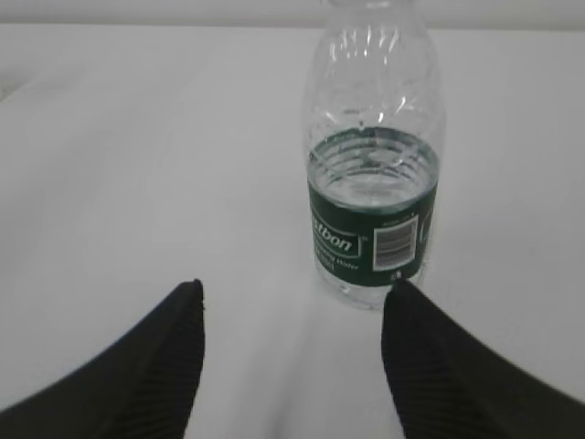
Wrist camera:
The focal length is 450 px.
Q: Which one is less deep in the scene, the spot at pixel (362, 226) or the spot at pixel (43, 383)?
A: the spot at pixel (362, 226)
Q: Estimate how far from the lens the spot at pixel (529, 245) is. A rough figure will do.
A: 25 cm
Q: depth from camera for the spot at pixel (24, 61)
A rough figure will do.
A: 54 cm
Q: Tell me how far into the scene the spot at pixel (240, 354) sits, measured from the camera. A rough figure will do.
A: 23 cm
Q: What distance separates the spot at pixel (240, 354) from the spot at pixel (24, 61)? A rough figure will do.
A: 50 cm
Q: How far apart are the spot at pixel (67, 351) and the spot at pixel (235, 333) in real space, point to point? A rough figure will do.
A: 9 cm
Q: does the spot at pixel (235, 333) exceed 9.7 cm in distance from the camera
A: yes
Q: Length of the straight line joining the spot at pixel (529, 245) and the spot at pixel (362, 226)? A rough figure will do.
A: 12 cm
